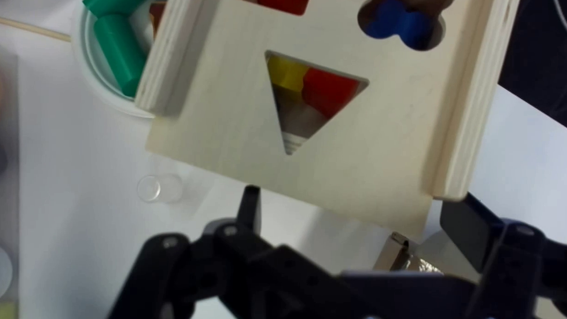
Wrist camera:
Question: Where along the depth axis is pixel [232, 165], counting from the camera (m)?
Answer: The depth is 0.143 metres.

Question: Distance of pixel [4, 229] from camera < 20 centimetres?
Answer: No.

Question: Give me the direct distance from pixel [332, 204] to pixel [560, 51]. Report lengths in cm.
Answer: I'd say 119.4 centimetres.

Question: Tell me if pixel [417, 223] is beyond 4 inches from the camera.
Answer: Yes.

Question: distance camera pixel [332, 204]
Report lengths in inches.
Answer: The depth is 5.5 inches.

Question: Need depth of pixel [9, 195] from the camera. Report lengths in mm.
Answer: Pixel [9, 195] sits about 287 millimetres away.

